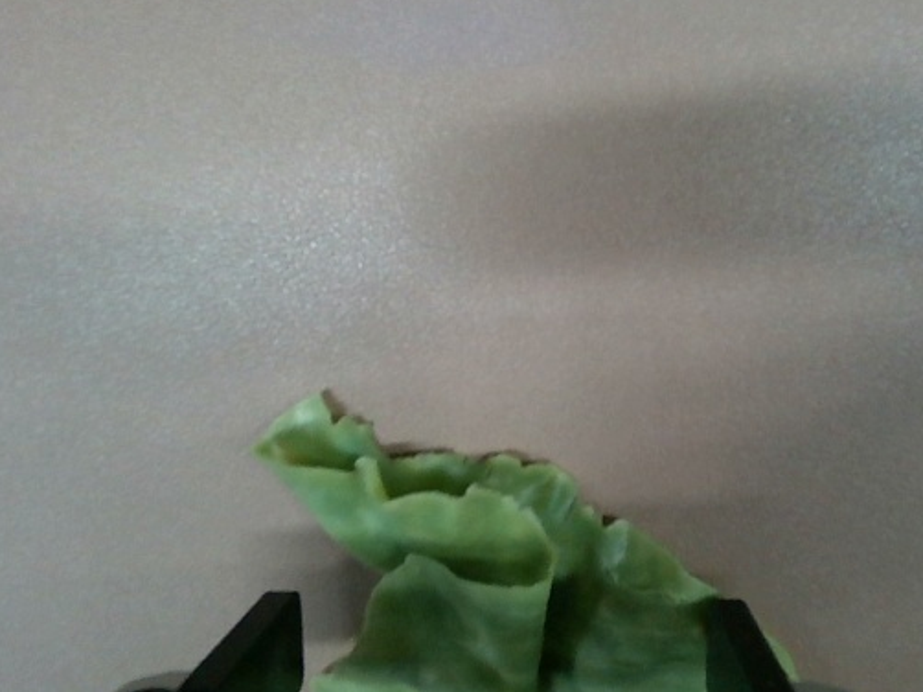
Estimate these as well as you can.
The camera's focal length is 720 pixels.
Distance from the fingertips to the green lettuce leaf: 1.9 cm.
